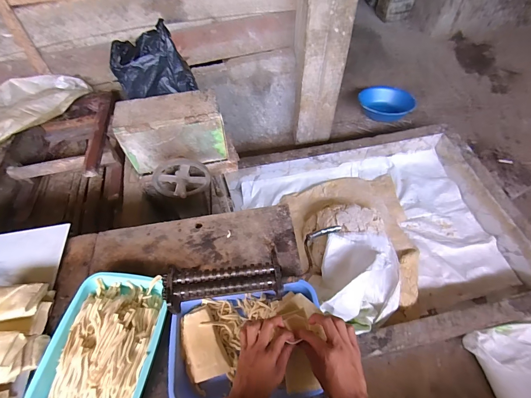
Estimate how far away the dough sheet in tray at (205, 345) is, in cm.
60.3
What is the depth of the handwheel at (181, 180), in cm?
104.0
